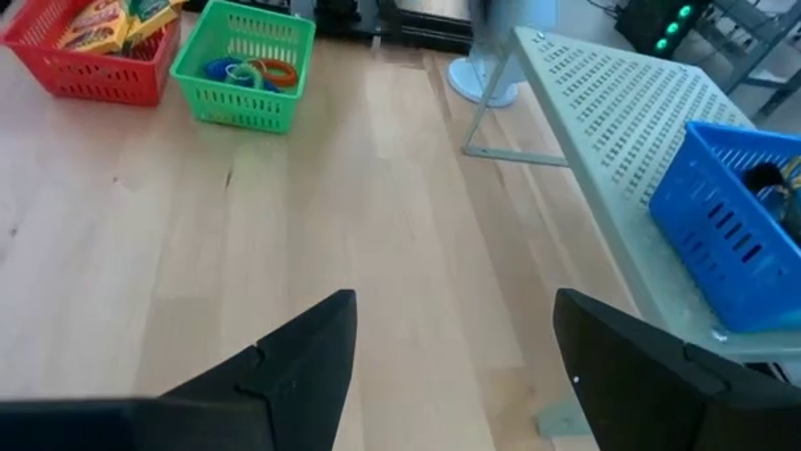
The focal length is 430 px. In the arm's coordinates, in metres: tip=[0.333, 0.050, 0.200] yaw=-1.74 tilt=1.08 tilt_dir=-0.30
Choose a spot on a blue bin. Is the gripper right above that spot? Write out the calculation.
Blue bin: pixel (768, 291)
Going straight down, the gripper lands: below the image
Gap right in the image ~ 0.166 m
Gap up in the image ~ 0.054 m
Image right, in the arm's axes = (cos(yaw), sin(yaw)) = (cos(-1.74), sin(-1.74)) = (-0.168, -0.986)
Image up, in the arm's axes = (-sin(yaw), cos(yaw)) = (0.986, -0.168)
Move = gap right * image right + gap up * image up = 0.166 * (-0.168, -0.986) + 0.054 * (0.986, -0.168) = (0.025, -0.173) m
Target = tip + move = (0.333, 0.050) + (0.025, -0.173) = (0.358, -0.123) m
Distance to move = sqrt(0.025**2 + (-0.173)**2) = 0.175 m
Lined up (within 0.02 m)? 0.175 >= 0.02, so no
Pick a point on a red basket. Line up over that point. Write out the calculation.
Red basket: pixel (77, 74)
Going straight down, the gripper lands: below the image
Gap right in the image ~ -0.286 m
Gap up in the image ~ 0.298 m
Image right, in the arm's axes = (cos(yaw), sin(yaw)) = (cos(-1.74), sin(-1.74)) = (-0.168, -0.986)
Image up, in the arm's axes = (-sin(yaw), cos(yaw)) = (0.986, -0.168)
Move = gap right * image right + gap up * image up = -0.286 * (-0.168, -0.986) + 0.298 * (0.986, -0.168) = (0.342, 0.232) m
Target = tip + move = (0.333, 0.050) + (0.342, 0.232) = (0.675, 0.282) m
Distance to move = sqrt(0.342**2 + 0.232**2) = 0.413 m
Lined up already (within 0.02 m)? 0.413 >= 0.02, so no
